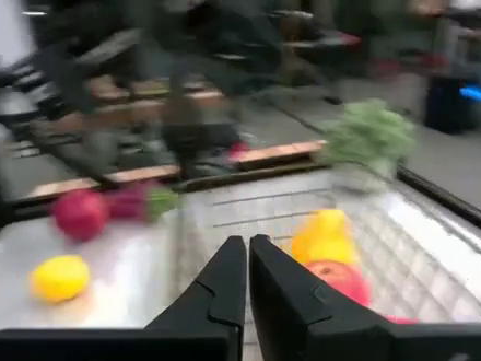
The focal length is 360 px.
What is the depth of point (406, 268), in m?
0.414
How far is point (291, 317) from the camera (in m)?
0.065
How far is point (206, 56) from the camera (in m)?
0.305
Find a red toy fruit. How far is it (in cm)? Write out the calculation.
Pixel: (80, 209)
Opposite edges: (54, 216), (108, 216)
Size in the image = 108 - 54 = 54 px
Real size: about 8.3 cm
Depth = focal length * real size / size in the image = 360 * 8.3 / 54 = 55.3 cm
